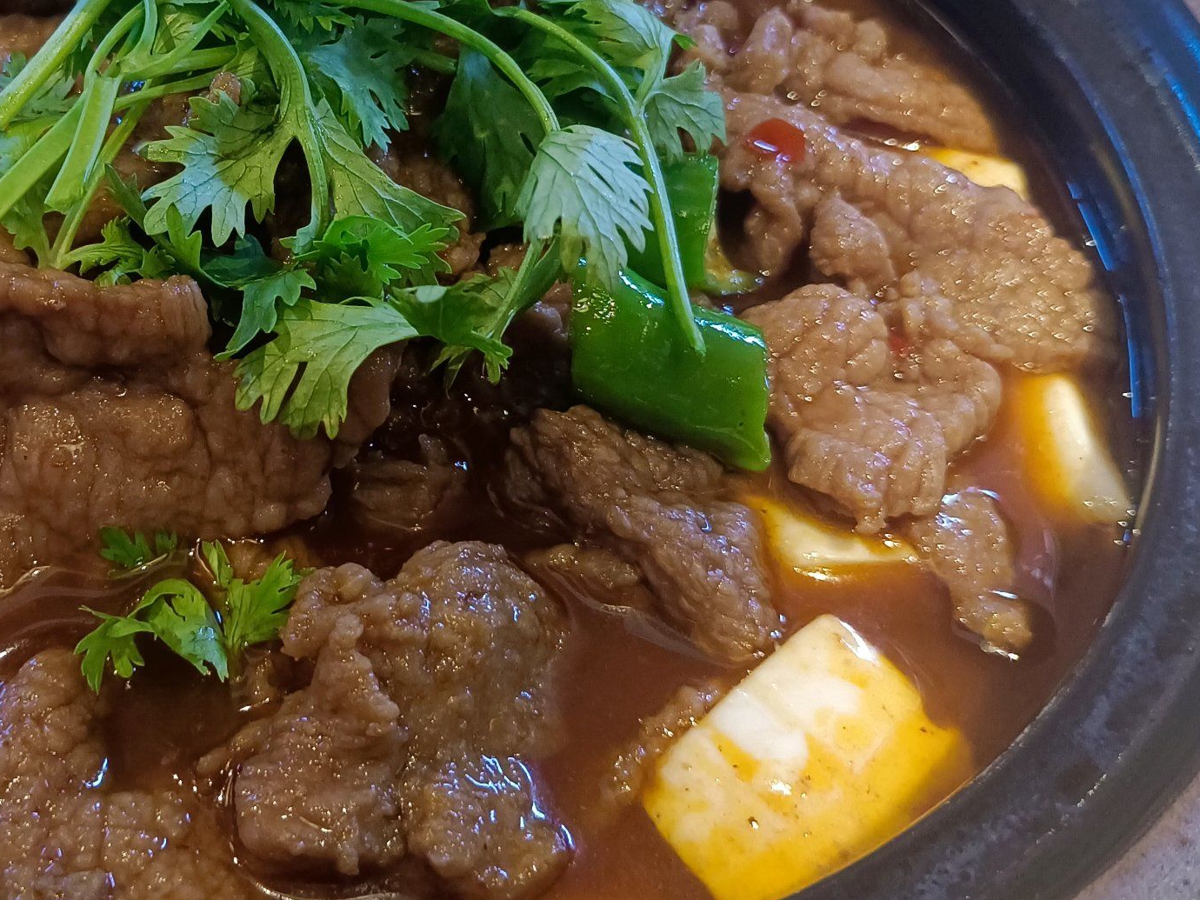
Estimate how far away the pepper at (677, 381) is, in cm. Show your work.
Opposite edges: (570, 322), (767, 408)
Real size ≈ 2.9 cm
Size in the image = √((767 - 570)² + (408 - 322)²) = 215 px
Focal length ≈ 1710 px
Depth = focal length · real size / size in the image = 1710 · 2.9 / 215 = 23.1 cm
